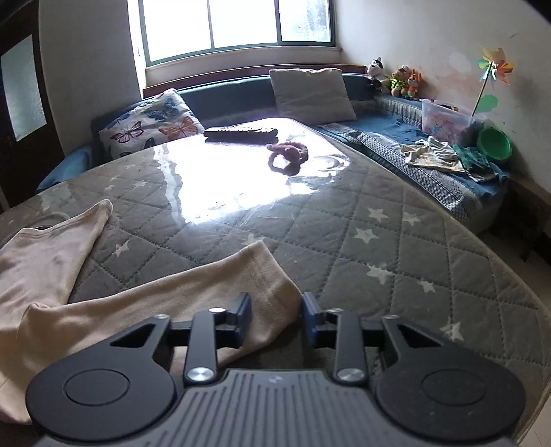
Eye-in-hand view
Question: In this picture, how far from the camera is the sleeve cuff at <271, 274>? A rough figure will do.
Answer: 16 cm.

Question: In this picture, how far from the camera is the spot at pixel <462, 279>? A rough figure will do.
Answer: 17 cm.

Question: In this picture, how far from the camera is the spot at pixel <285, 119>? A rough figure will do.
Answer: 57 cm.

